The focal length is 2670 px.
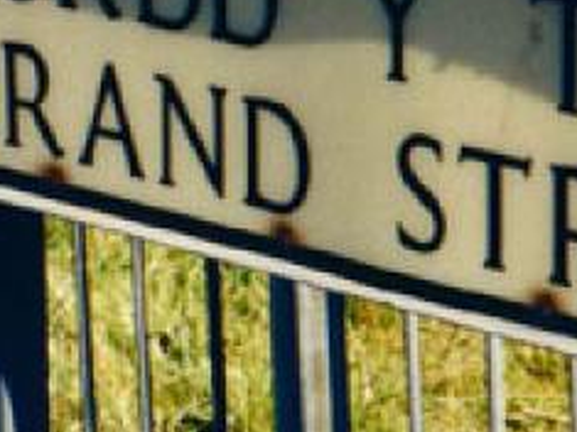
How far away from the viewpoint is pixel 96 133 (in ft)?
9.40

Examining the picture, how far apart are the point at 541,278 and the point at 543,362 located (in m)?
2.59

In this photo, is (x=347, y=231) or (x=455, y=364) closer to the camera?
(x=347, y=231)

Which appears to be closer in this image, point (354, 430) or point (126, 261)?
point (354, 430)

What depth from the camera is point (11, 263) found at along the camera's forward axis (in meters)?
3.21

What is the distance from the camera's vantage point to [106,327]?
16.5ft

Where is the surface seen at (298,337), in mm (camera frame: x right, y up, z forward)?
(11, -132, 2927)

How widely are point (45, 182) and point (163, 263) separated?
2350mm

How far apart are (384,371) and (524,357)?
0.28 metres

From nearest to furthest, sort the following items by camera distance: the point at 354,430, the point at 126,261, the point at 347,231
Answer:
the point at 347,231
the point at 354,430
the point at 126,261

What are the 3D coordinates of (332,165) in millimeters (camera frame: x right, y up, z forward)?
(44, 50, 2643)

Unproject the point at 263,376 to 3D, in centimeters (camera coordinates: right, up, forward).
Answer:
(-4, -29, 484)

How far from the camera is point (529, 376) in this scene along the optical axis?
4933mm

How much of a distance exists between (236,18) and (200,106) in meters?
0.10

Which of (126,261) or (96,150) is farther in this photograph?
(126,261)

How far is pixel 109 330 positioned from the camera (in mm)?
5027

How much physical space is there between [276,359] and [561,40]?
0.73 meters

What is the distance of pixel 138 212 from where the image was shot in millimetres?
2832

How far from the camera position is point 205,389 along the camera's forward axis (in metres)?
4.80

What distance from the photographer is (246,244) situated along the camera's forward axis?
2.74 metres

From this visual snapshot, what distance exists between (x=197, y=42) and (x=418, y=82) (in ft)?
0.97

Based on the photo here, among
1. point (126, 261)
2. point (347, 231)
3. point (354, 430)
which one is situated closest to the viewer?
point (347, 231)

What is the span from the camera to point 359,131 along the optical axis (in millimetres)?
2609
